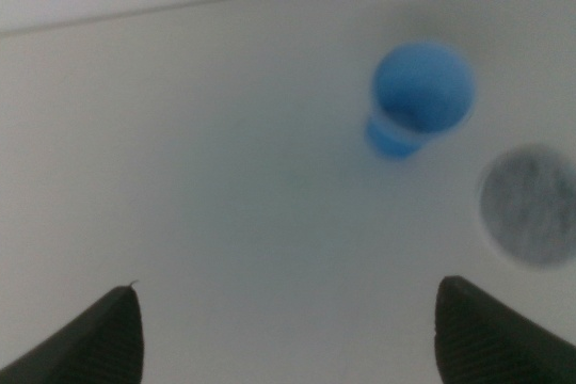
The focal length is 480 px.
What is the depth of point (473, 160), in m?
0.38
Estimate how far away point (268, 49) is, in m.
0.41
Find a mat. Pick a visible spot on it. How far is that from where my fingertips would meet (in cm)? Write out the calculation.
Where the fingertips would meet: at (294, 310), depth ~ 11.9 cm
Mat: at (538, 206), depth ~ 36.9 cm
Ahead = object depth - fingertip depth = 36.9 - 11.9 = 25.0 cm
Right of the fingertips ~ 19.3 cm
Down from the fingertips ~ -2.0 cm
Straight-line distance = sqrt(ahead**2 + right**2 + down**2) = sqrt(25.0**2 + 19.3**2 + (-2.0)**2) = 31.6 cm
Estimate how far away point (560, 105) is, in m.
0.39
